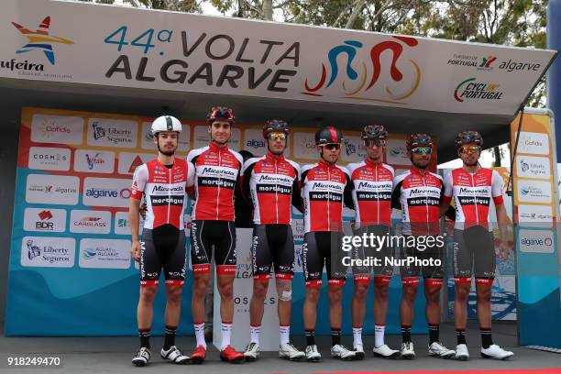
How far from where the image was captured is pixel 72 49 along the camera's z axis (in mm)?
5285

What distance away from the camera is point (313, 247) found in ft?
16.7

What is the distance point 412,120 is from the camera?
6.64 metres

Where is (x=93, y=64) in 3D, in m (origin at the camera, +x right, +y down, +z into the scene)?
(-1.80, -1.18, 5.39)

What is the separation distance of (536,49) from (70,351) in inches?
221

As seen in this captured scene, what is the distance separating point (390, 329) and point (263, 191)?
10.1ft

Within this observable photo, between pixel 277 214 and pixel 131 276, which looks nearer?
pixel 277 214

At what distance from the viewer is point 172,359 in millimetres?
4648

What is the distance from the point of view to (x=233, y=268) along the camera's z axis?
493cm

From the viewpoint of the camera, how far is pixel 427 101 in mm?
6199

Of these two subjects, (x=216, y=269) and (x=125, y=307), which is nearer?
(x=216, y=269)

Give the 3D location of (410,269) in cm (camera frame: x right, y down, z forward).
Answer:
(124, 79, 534)

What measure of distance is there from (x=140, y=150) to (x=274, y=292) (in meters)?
2.40

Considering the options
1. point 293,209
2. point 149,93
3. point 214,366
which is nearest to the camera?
point 214,366

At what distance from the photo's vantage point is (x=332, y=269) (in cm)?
509

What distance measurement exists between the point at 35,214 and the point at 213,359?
2778 millimetres

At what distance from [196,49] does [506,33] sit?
1490cm

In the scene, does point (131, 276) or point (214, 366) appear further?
point (131, 276)

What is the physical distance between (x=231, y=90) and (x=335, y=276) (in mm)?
2168

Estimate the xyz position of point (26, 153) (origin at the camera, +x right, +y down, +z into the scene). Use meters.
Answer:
(-2.84, -0.37, 6.24)

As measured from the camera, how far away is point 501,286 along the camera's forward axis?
9352 millimetres

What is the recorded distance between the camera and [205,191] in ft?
16.1

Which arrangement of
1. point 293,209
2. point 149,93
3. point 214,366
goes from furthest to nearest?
point 293,209 > point 149,93 > point 214,366
